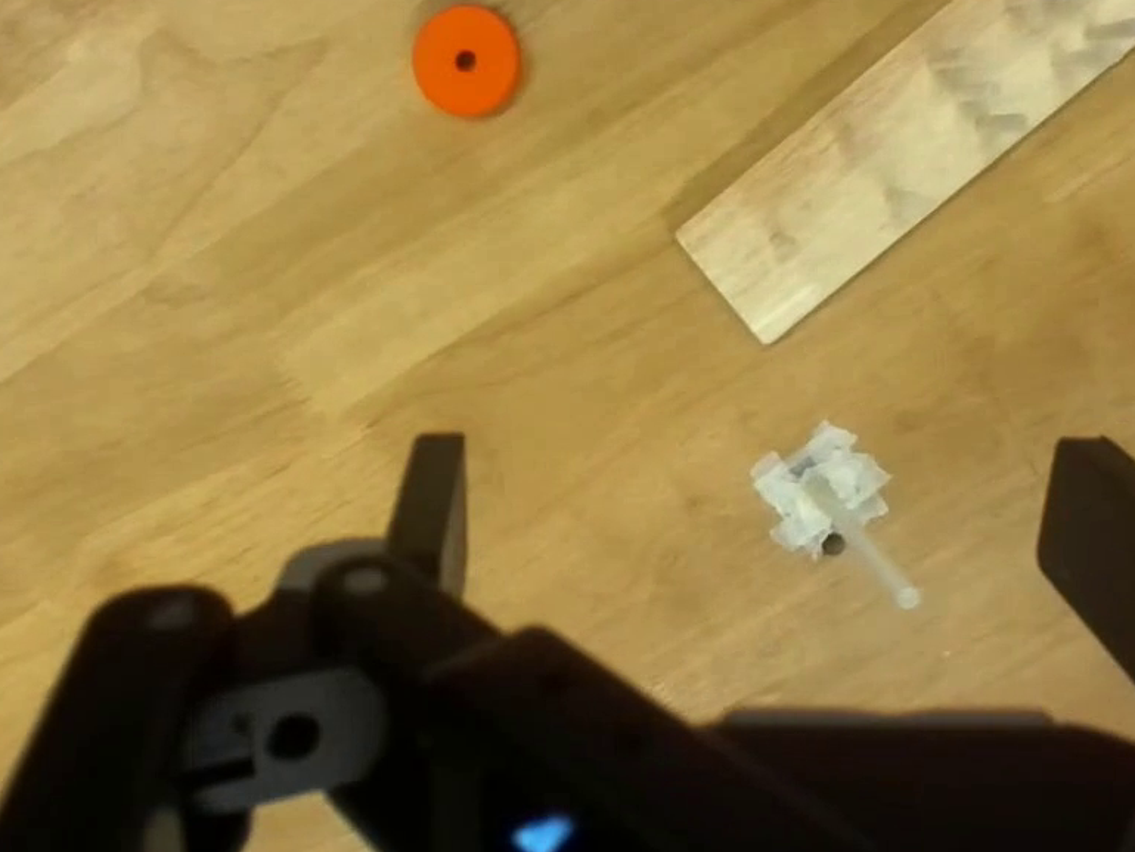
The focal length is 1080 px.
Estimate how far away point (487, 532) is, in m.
0.41
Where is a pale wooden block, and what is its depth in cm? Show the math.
Pixel: (908, 129)
Endpoints: (919, 27), (1014, 145)
Span in pixels = √((1014 − 919)² + (145 − 27)²) = 151 px
Actual span ≈ 5.4 cm
Depth = focal length × actual span / span in pixels = 1080 × 5.4 / 151 = 38.6 cm
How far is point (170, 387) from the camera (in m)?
0.40
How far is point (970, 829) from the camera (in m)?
0.08
